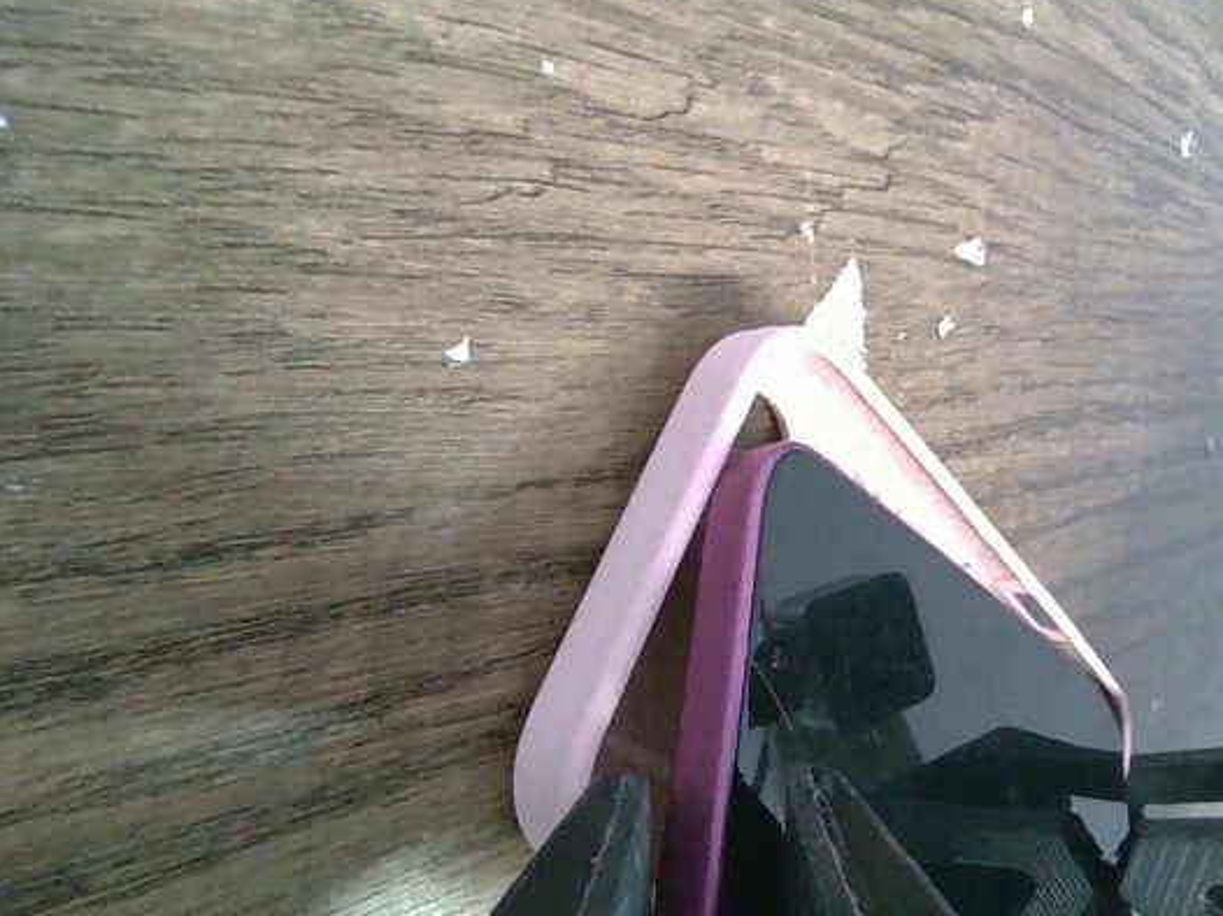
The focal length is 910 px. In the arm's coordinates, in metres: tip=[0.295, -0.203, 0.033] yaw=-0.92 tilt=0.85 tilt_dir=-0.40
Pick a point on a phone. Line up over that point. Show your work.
Phone: pixel (849, 652)
Spot straight below the gripper: (717, 828)
Gap right in the picture ~ 0.027 m
Gap up in the picture ~ 0.014 m
Picture right, in the arm's axes = (cos(yaw), sin(yaw)) = (cos(-0.92), sin(-0.92)) = (0.606, -0.796)
Picture up, in the arm's axes = (-sin(yaw), cos(yaw)) = (0.796, 0.606)
Move = gap right * picture right + gap up * picture up = 0.027 * (0.606, -0.796) + 0.014 * (0.796, 0.606) = (0.028, -0.013) m
Goal = tip + move = (0.295, -0.203) + (0.028, -0.013) = (0.323, -0.216) m
Distance to move = sqrt(0.028**2 + (-0.013)**2) = 0.031 m
Lined up before moving (within 0.02 m)? 0.031 >= 0.02, so no
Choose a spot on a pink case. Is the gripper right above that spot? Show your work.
Pink case: pixel (828, 408)
Spot straight below the gripper: (717, 828)
Gap right in the picture ~ 0.043 m
Gap up in the picture ~ 0.045 m
Picture right, in the arm's axes = (cos(yaw), sin(yaw)) = (cos(-0.92), sin(-0.92)) = (0.606, -0.796)
Picture up, in the arm's axes = (-sin(yaw), cos(yaw)) = (0.796, 0.606)
Move = gap right * picture right + gap up * picture up = 0.043 * (0.606, -0.796) + 0.045 * (0.796, 0.606) = (0.062, -0.007) m
Goal = tip + move = (0.295, -0.203) + (0.062, -0.007) = (0.357, -0.210) m
Distance to move = sqrt(0.062**2 + (-0.007)**2) = 0.062 m
Lined up (within 0.02 m)? 0.062 >= 0.02, so no
